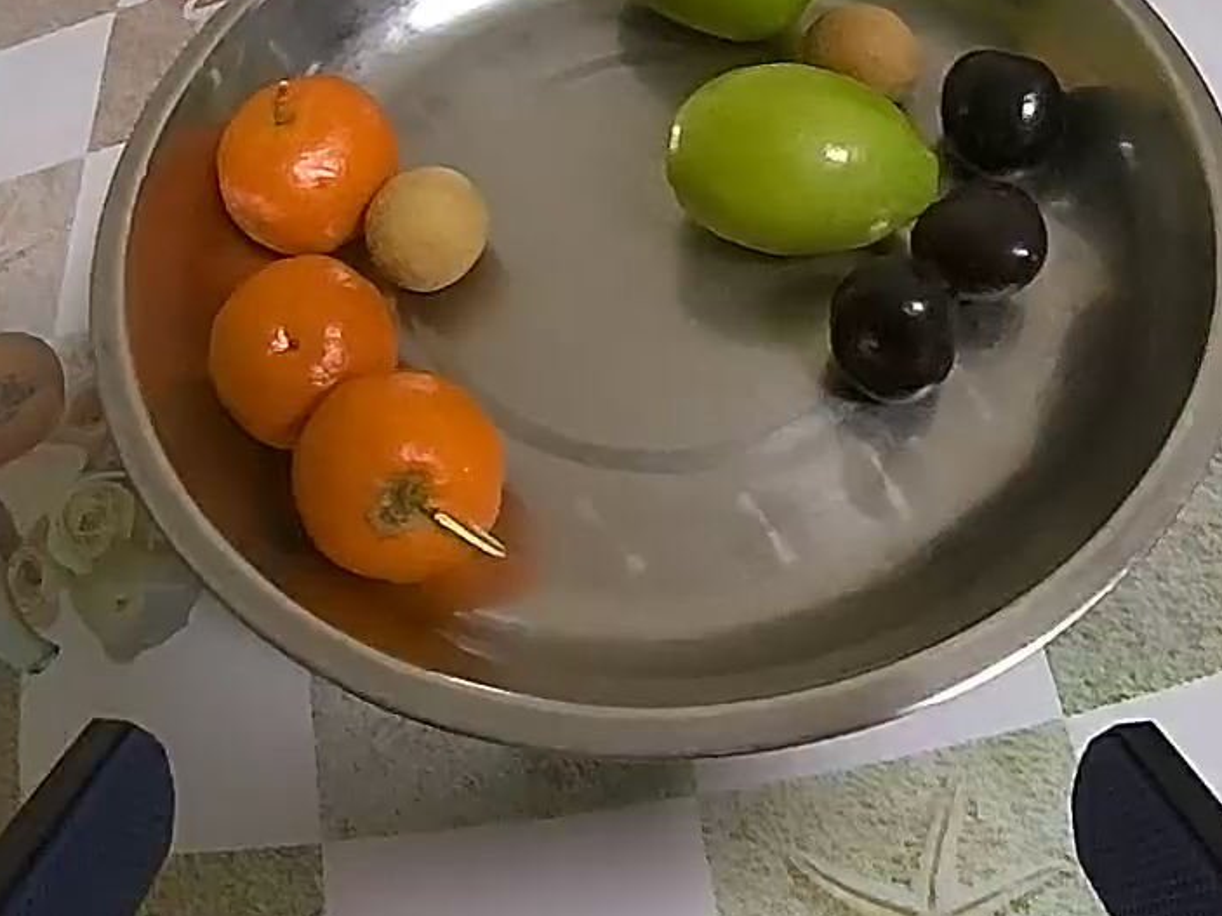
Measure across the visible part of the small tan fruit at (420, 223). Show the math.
True span ~ 2.5 cm
Edges: (383, 186), (469, 272)
Span in pixels = sqrt((469 - 383)**2 + (272 - 186)**2) = 122 px
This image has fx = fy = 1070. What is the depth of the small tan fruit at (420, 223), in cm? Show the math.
Depth = focal length * true span / span in pixels = 1070 * 2.5 / 122 = 21.9 cm
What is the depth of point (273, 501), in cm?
19.0
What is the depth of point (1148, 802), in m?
0.085
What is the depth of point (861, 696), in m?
0.145
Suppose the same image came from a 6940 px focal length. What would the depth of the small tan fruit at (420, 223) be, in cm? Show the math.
Depth = focal length * true span / span in pixels = 6940 * 2.5 / 122 = 142.2 cm
